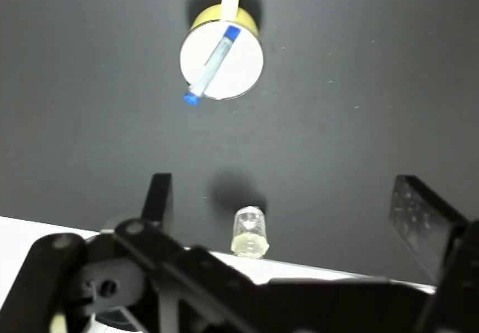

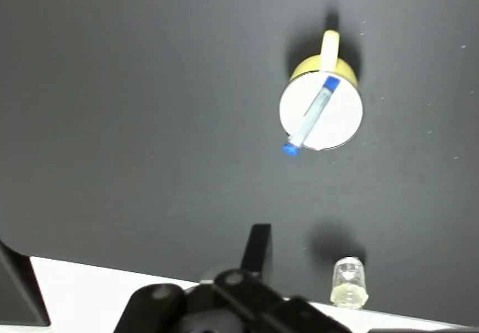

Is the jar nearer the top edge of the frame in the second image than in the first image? no
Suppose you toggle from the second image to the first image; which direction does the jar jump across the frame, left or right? left
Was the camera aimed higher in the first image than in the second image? no
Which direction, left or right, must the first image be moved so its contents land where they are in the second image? right
